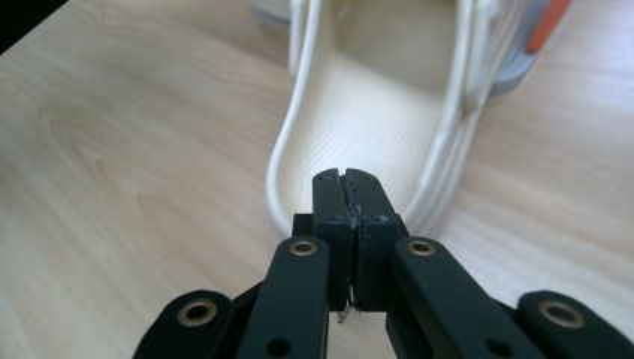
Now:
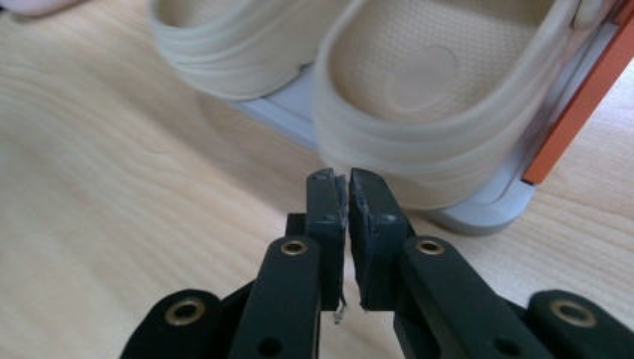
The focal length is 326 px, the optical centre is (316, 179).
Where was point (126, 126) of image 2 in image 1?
[212, 52]
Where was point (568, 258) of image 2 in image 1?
[559, 103]
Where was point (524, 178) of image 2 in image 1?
[526, 50]
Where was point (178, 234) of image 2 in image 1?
[266, 115]
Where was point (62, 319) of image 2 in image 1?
[184, 173]
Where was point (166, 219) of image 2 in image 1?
[255, 107]
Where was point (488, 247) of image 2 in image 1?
[500, 102]
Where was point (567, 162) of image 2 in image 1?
[559, 46]
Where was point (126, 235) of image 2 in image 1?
[225, 120]
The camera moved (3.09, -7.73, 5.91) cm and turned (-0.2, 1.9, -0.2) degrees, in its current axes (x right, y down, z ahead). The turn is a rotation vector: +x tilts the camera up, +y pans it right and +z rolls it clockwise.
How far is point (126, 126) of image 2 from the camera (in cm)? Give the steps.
In image 1: (212, 52)
Lens distortion: small
With the camera's turn undone = (212, 52) rotated by (0.2, -1.9, 0.2) degrees = (200, 49)
Disparity in y = 49 - 126 = -77 px
Pixels from centre = 49 - 179 = -130 px
Depth = (focal length × move down - pixels from centre × move ahead) / disparity = (326 × (-7.73) - (-130) × 5.91) / (-77) = (-2519.98 - (-768.3)) / (-77) = -1751.68 / (-77) = 22.7 cm
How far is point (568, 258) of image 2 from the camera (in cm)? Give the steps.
In image 1: (559, 103)
Lens distortion: small
With the camera's turn undone = (559, 103) rotated by (0.2, -1.9, 0.2) degrees = (543, 104)
Disparity in y = 104 - 258 = -154 px
Pixels from centre = 104 - 179 = -75 px
Depth = (focal length × move down - pixels from centre × move ahead) / disparity = (326 × (-7.73) - (-75) × 5.91) / (-154) = (-2519.98 - (-443.25)) / (-154) = -2076.73 / (-154) = 13.5 cm
